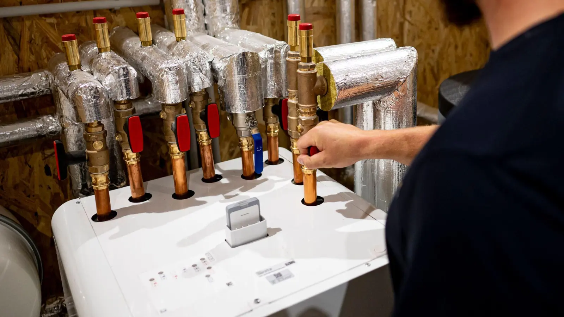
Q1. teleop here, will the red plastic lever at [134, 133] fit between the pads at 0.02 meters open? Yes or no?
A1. no

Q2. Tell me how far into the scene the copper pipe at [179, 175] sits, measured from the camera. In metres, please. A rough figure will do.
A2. 1.6

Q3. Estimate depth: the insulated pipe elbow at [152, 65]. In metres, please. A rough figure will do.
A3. 1.5

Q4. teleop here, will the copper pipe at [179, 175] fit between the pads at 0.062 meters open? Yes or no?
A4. yes

